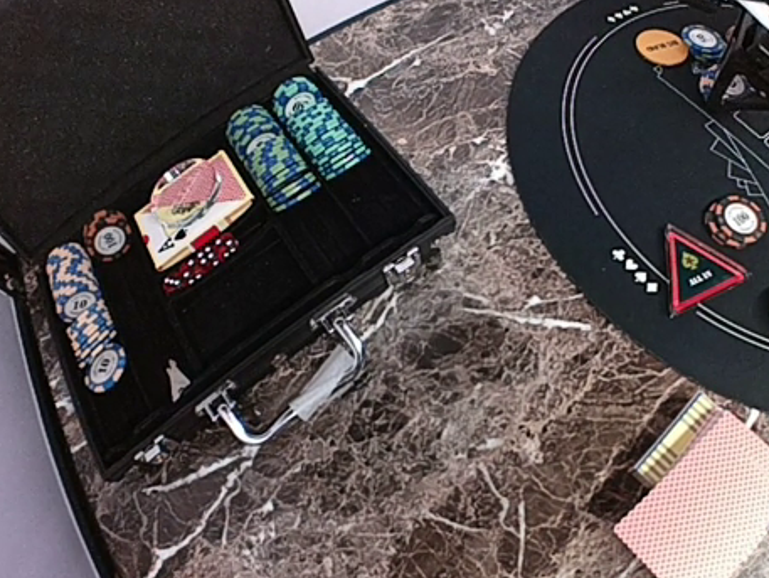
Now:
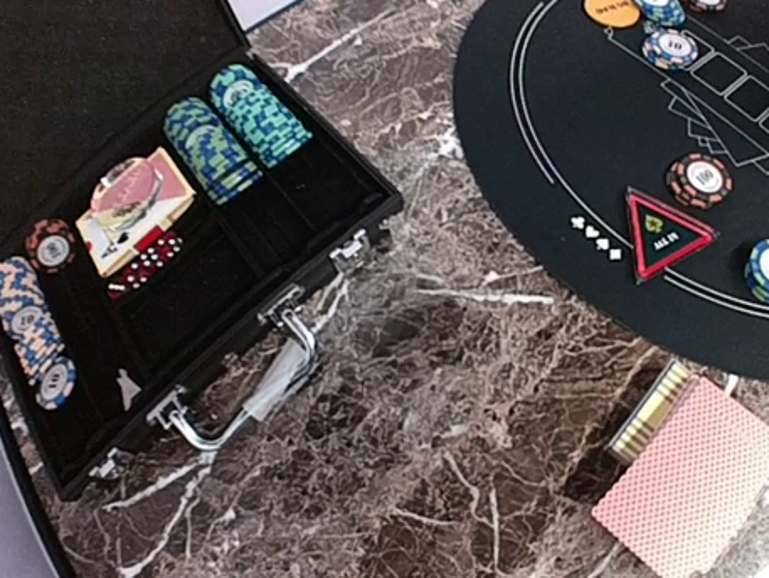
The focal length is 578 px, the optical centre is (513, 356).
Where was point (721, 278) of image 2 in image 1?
[749, 317]
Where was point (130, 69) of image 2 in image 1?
[196, 73]
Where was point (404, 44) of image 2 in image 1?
[461, 68]
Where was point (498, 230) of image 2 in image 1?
[543, 256]
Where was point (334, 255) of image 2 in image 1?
[386, 269]
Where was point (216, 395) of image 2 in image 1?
[262, 392]
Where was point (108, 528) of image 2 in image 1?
[146, 510]
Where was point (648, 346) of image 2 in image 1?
[677, 376]
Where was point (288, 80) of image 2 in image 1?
[348, 94]
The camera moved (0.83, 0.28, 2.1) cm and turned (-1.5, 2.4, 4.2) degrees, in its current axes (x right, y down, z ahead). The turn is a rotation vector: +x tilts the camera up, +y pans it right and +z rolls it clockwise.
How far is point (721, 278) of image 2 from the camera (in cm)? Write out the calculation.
Same point in image 1: (749, 317)
Lens distortion: too large to triangulate
Estimated depth ≈ 36.4 cm
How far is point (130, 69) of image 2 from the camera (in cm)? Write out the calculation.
Same point in image 1: (196, 73)
Lens distortion: too large to triangulate
Estimated depth ≈ 33.0 cm
